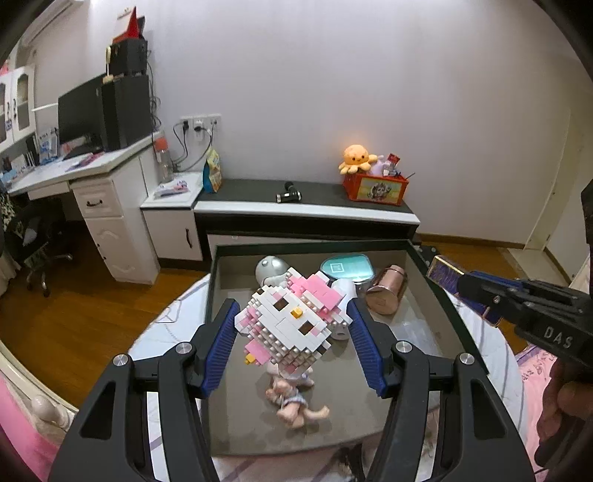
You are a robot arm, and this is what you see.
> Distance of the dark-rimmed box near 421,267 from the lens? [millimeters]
About 284 mm
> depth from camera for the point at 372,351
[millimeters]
About 77 mm
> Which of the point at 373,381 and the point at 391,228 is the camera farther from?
The point at 391,228
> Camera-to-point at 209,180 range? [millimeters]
About 1104 mm
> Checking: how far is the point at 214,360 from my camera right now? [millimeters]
About 76 mm
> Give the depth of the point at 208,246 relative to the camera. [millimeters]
About 1160 mm
